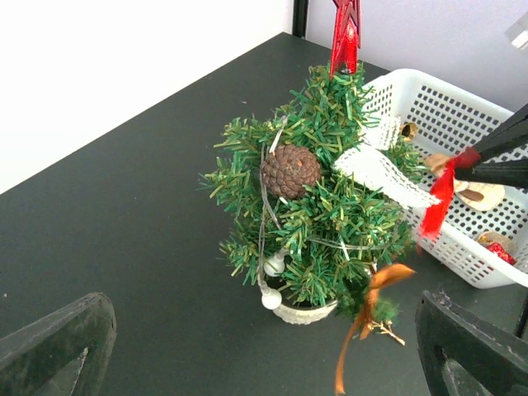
> Please check if the pine cone at column 292, row 168's width goes beyond 2 inches. Yes or no?
no
> Tell me the distance from the viewpoint to the pine cone at column 292, row 168. Report lengths in inches. No need to be exact.
8 inches
> Report the depth value at the white basket at column 451, row 117. Report lengths in inches. No need to be exact.
21 inches
